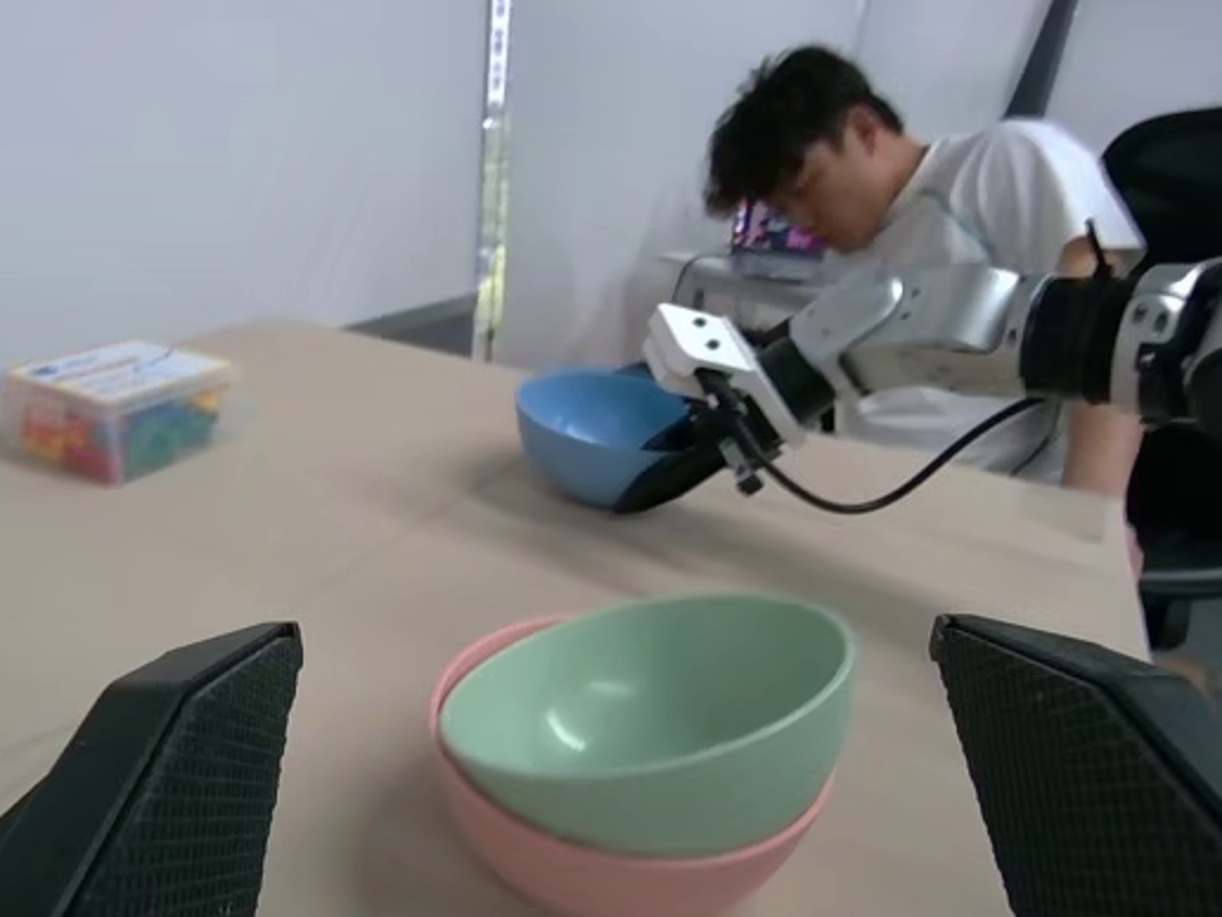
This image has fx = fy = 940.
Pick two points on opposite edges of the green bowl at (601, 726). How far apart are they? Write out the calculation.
Physical size: about 12.4 cm
Edge pixels: (441, 726), (846, 726)
Apparent size = 846 - 441 = 405 px
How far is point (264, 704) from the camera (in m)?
0.091
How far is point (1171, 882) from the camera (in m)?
0.065
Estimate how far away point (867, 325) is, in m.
0.470
